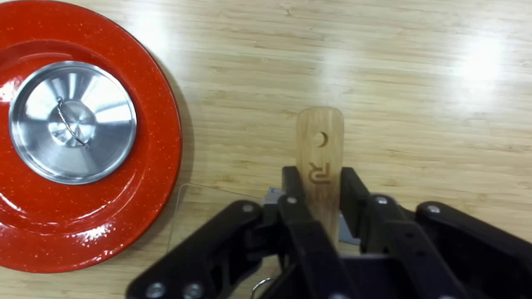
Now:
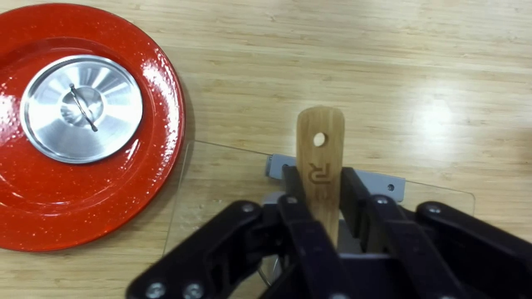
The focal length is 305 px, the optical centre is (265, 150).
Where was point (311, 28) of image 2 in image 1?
[335, 24]
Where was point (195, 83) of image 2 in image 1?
[194, 95]
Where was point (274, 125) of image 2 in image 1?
[281, 145]
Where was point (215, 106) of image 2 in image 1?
[216, 121]
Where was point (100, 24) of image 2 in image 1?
[84, 25]
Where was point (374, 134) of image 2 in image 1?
[394, 158]
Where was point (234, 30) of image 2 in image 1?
[241, 27]
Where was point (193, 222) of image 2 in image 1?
hidden
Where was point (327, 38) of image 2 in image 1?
[354, 38]
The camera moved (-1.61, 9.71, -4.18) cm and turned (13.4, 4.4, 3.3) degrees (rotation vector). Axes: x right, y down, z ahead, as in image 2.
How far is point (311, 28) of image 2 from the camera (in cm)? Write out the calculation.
In image 1: (335, 24)
Lens distortion: small
Corrected for the turn = (335, 24) rotated by (-13.4, -4.4, -3.3) degrees = (302, 100)
Disparity in y = 100 − 28 = 72 px
Pixels from centre = 100 − 150 = -50 px
Depth = (focal length × move down − pixels from centre × move ahead) / disparity = (305 × 9.71 − (-50) × (-4.18)) / 72 = (2961.55 − 209) / 72 = 2752.55 / 72 = 38.2 cm
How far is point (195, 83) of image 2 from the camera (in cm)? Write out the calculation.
In image 1: (194, 95)
Lens distortion: small
Corrected for the turn = (194, 95) rotated by (-13.4, -4.4, -3.3) degrees = (169, 171)
Disparity in y = 171 − 83 = 88 px
Pixels from centre = 171 − 150 = 21 px
Depth = (focal length × move down − pixels from centre × move ahead) / disparity = (305 × 9.71 − 21 × (-4.18)) / 88 = (2961.55 − (-87.78)) / 88 = 3049.33 / 88 = 34.7 cm
